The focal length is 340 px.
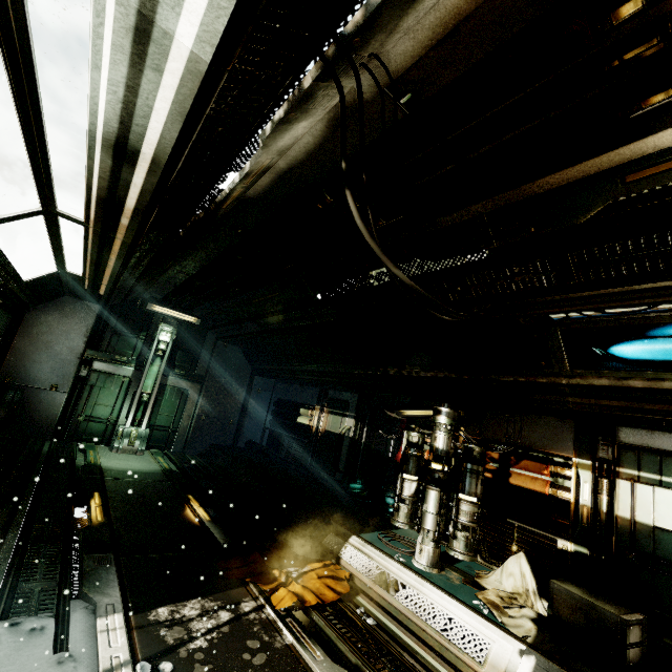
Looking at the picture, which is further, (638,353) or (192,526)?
(192,526)

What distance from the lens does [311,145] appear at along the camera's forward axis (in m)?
3.11

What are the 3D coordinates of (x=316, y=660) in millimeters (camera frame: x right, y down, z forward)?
(-190, 3174, 3281)

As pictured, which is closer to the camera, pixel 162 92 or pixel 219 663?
pixel 162 92

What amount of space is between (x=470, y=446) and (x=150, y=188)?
5.16 meters

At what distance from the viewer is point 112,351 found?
411 inches

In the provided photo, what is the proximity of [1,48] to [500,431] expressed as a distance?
7.40 meters

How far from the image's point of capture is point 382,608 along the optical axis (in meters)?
4.52

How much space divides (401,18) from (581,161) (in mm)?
1815

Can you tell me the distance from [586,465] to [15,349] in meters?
13.2

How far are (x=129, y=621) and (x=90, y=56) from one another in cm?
470

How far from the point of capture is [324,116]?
2.77 metres

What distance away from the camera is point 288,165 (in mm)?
3439

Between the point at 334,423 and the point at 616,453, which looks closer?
the point at 616,453

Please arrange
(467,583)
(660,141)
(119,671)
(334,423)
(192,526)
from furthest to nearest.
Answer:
(334,423) > (192,526) > (467,583) > (119,671) > (660,141)

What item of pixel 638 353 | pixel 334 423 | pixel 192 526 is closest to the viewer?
pixel 638 353

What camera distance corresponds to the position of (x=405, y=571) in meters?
4.85

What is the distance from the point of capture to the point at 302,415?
11.8 m

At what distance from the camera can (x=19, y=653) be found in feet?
8.80

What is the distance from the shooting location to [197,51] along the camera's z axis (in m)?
1.78

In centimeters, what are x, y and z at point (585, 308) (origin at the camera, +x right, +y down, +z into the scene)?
(274, -31, 369)

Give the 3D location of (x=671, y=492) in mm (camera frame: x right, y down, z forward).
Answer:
(4337, 2029, 4344)

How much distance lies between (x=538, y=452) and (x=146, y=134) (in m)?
6.89
